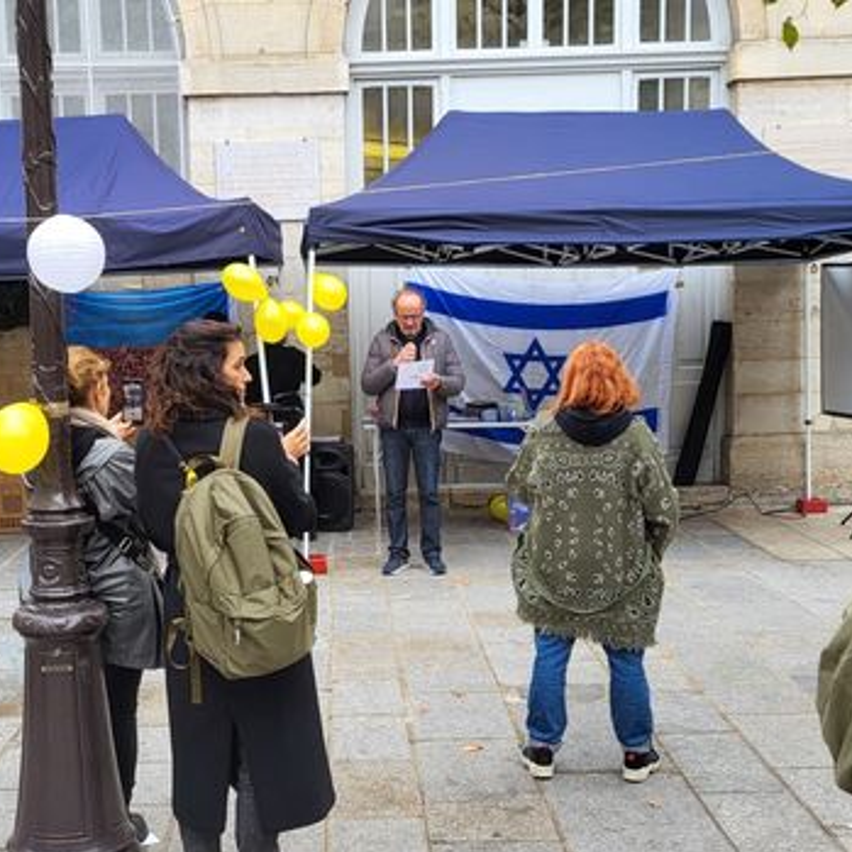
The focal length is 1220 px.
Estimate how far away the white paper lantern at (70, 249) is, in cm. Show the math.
Endpoints: (65, 214), (66, 294)
True size ~ 23.0 cm
Size in the image = sqrt((66 - 65)**2 + (294 - 214)**2) = 80 px
Distance from the camera = focal length * true size / size in the image = 1220 * 23.0 / 80 = 350.8 cm
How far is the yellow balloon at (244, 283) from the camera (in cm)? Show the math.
Endpoints: (221, 283), (266, 283)
True size ~ 24.7 cm
Size in the image = 266 - 221 = 45 px
Distance from the camera = focal length * true size / size in the image = 1220 * 24.7 / 45 = 669.6 cm
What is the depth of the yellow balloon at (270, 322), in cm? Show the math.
Endpoints: (270, 297), (270, 342)
True size ~ 25.6 cm
Size in the image = 342 - 297 = 45 px
Distance from the camera = focal length * true size / size in the image = 1220 * 25.6 / 45 = 694.0 cm
